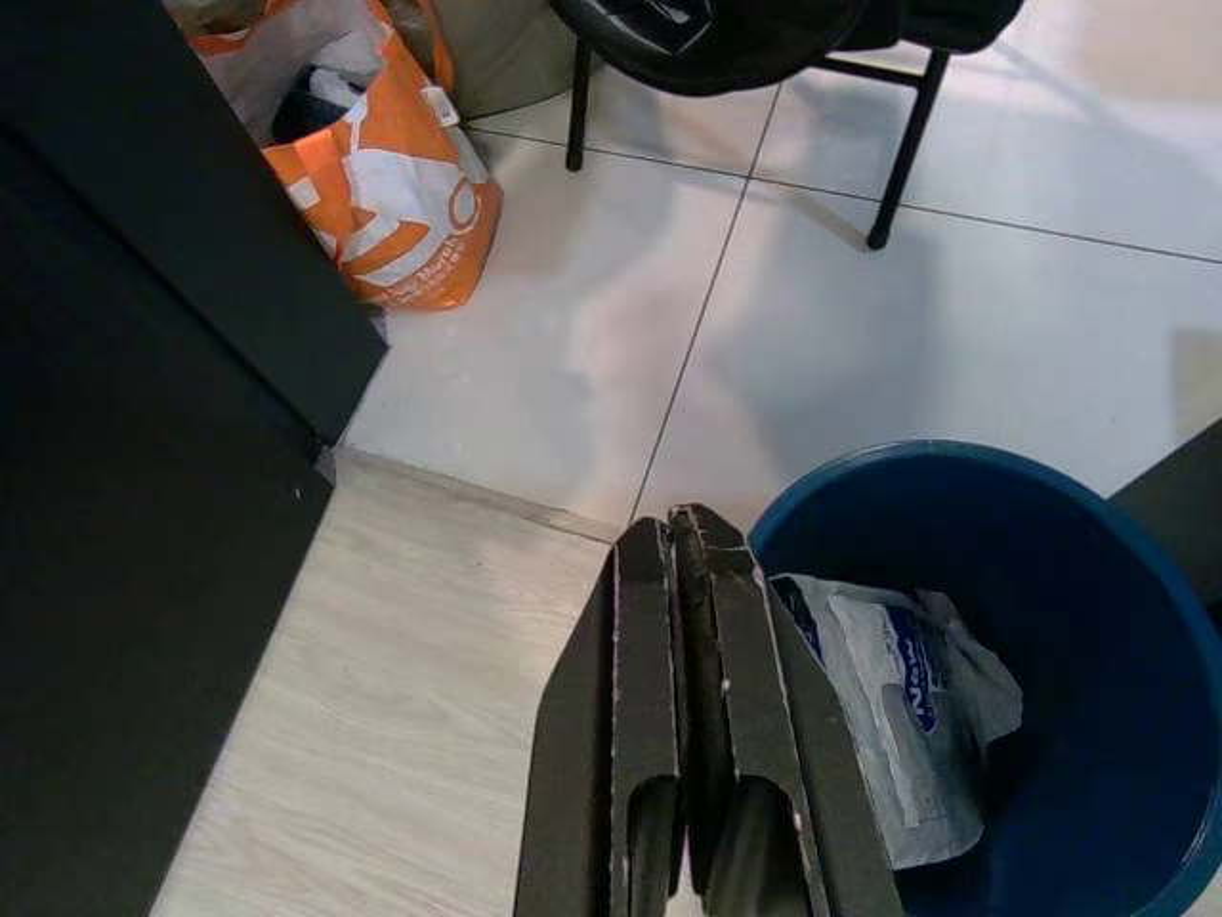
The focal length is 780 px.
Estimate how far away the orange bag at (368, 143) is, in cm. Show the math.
True size ≈ 17.9 cm
Endpoints: (291, 194), (441, 96)
Apparent size = sqrt((441 - 291)^2 + (194 - 96)^2) = 179 px
Depth = focal length * true size / apparent size = 780 * 17.9 / 179 = 78.0 cm
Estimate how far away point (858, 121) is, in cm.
102.0
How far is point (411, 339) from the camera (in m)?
0.947
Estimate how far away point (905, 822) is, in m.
0.480
